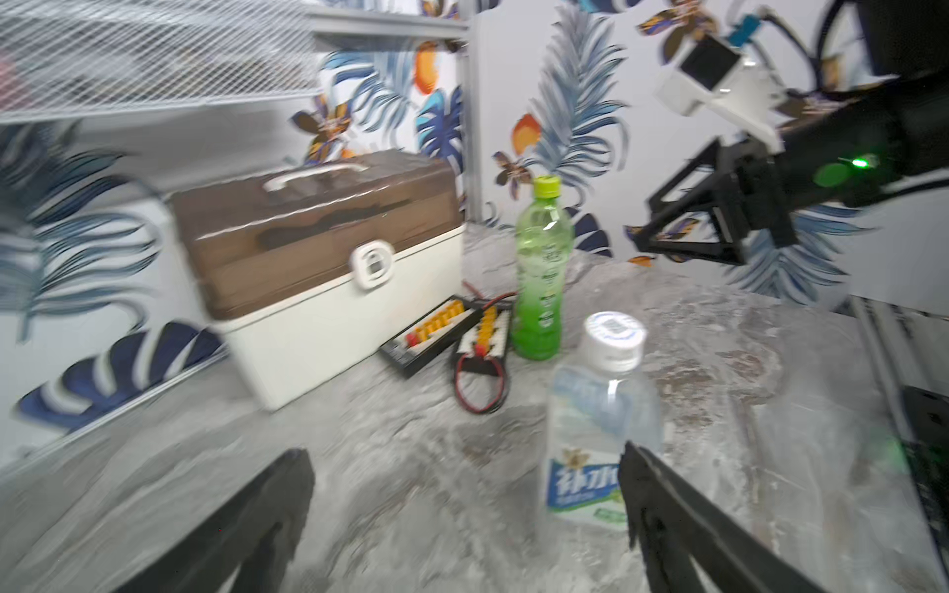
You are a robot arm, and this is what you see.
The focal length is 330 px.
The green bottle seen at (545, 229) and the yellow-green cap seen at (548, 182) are 2 inches apart.
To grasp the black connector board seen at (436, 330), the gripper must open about 2 inches.
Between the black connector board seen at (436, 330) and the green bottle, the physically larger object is the green bottle.
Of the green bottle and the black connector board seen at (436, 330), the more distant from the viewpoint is the black connector board.
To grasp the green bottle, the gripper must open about 2 inches.
